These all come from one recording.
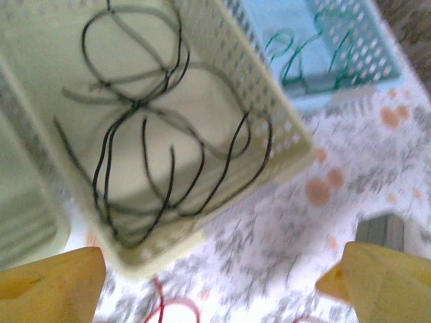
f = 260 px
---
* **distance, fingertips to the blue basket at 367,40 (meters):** 0.41
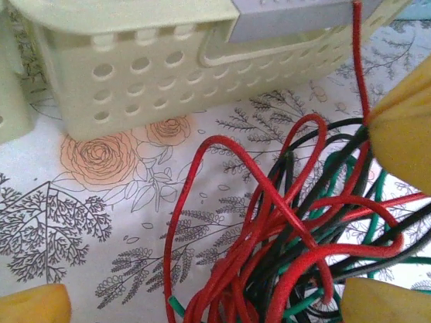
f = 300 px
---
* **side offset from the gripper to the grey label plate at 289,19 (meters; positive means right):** 0.03
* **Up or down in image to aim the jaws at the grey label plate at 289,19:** up
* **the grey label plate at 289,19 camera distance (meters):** 0.11
